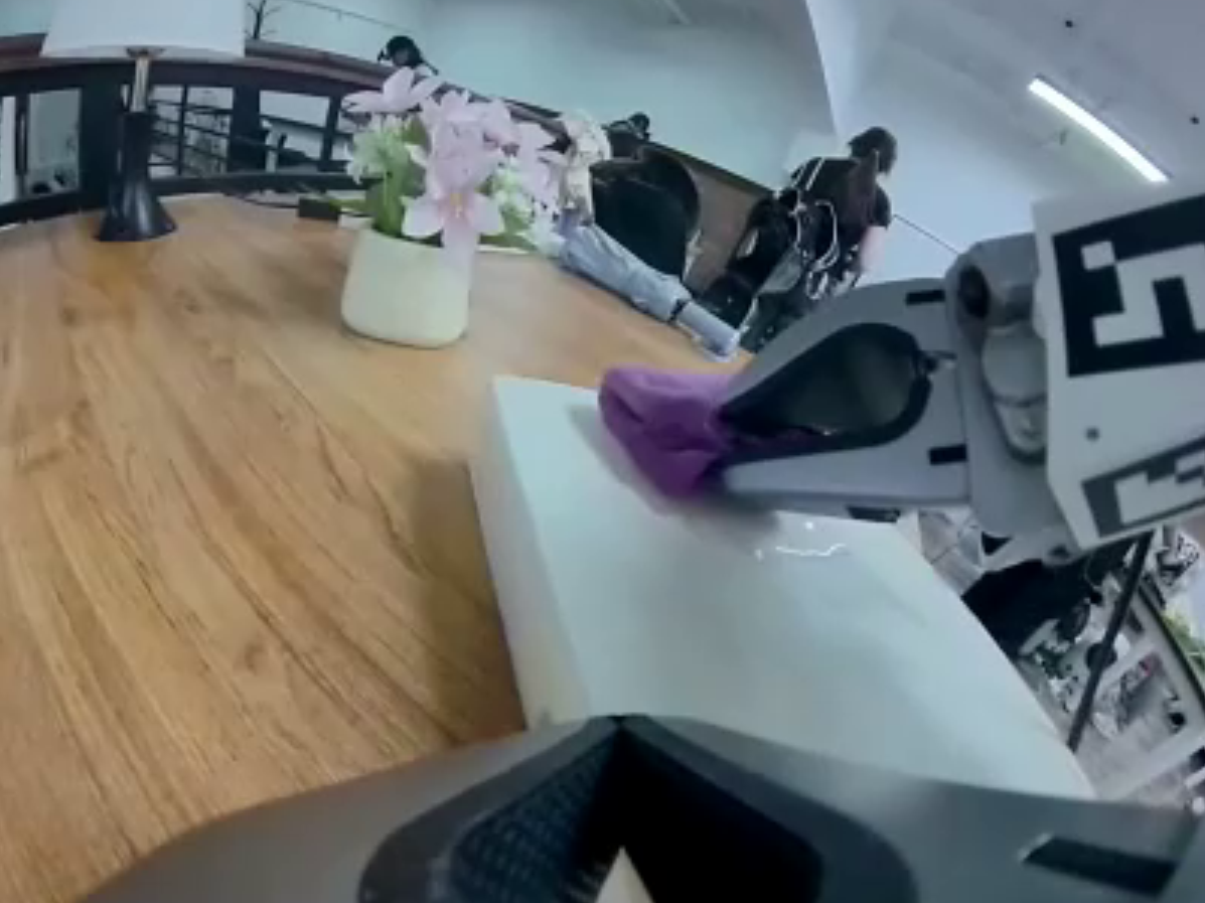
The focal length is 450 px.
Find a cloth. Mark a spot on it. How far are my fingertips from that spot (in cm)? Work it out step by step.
Where the fingertips would meet: at (648, 699), depth ≈ 11.0 cm
Cloth: at (662, 415), depth ≈ 19.2 cm
Ahead = object depth − fingertip depth = 19.2 − 11.0 = 8.2 cm
Right of the fingertips ≈ 1.2 cm
Down from the fingertips ≈ -8.6 cm
Total distance = √(ahead² + right² + down²) = √(8.2² + 1.2² + (-8.6)²) = 11.9 cm
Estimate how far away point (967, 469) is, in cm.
12.5
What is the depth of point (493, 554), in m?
0.195
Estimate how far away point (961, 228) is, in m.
2.987
